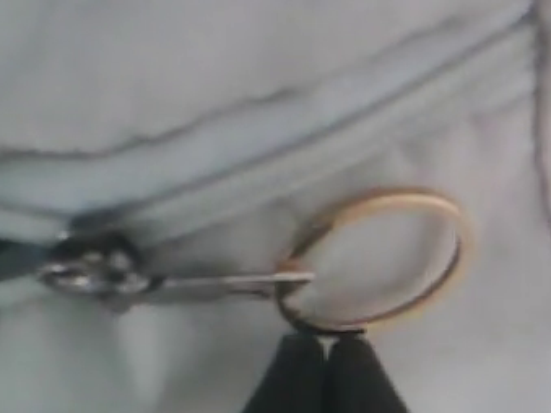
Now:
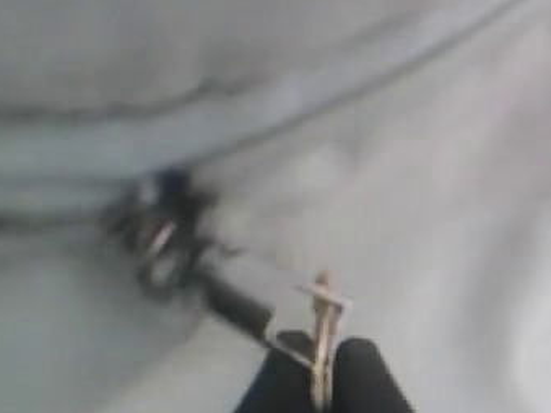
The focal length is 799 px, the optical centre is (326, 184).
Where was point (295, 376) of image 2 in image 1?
on the gripper
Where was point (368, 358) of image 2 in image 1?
on the gripper
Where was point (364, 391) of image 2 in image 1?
on the gripper
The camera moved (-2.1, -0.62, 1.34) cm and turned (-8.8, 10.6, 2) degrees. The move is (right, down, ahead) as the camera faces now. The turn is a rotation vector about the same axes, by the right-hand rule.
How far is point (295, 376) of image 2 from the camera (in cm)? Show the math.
In image 1: it moves with the camera, so can't triangulate
Estimated depth ~ 10.1 cm
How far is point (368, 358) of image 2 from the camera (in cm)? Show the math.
In image 1: it moves with the camera, so can't triangulate
Estimated depth ~ 10.9 cm
